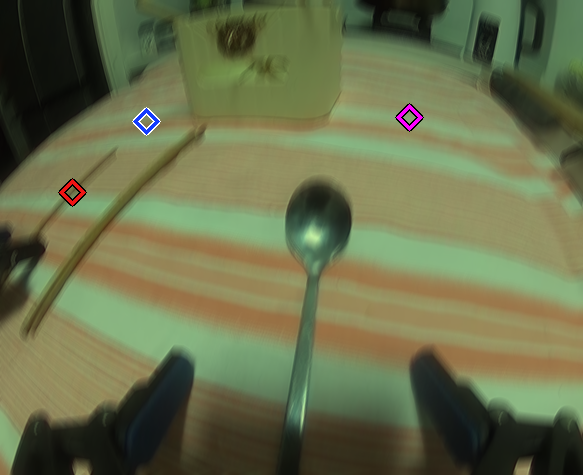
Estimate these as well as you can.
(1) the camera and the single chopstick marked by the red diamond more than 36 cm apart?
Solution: No
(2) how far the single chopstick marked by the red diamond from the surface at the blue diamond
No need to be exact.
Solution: Around 15 cm.
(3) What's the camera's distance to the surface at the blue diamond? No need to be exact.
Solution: Looks like 32 cm.
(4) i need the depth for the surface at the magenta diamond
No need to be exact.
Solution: It's 27 cm away.
